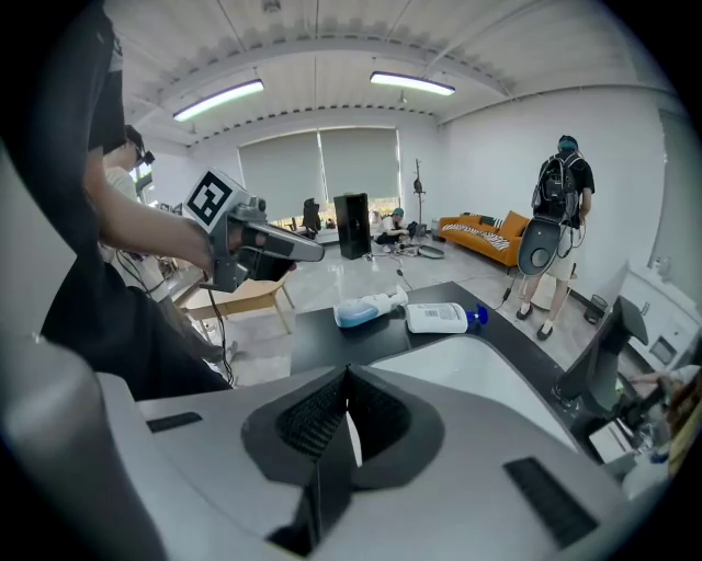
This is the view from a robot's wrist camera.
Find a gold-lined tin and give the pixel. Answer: I can't answer that: there isn't a gold-lined tin in the photo.
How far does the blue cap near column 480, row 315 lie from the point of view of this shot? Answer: 1.0 feet, roughly.
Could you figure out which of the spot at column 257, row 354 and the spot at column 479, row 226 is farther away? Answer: The spot at column 479, row 226 is further.
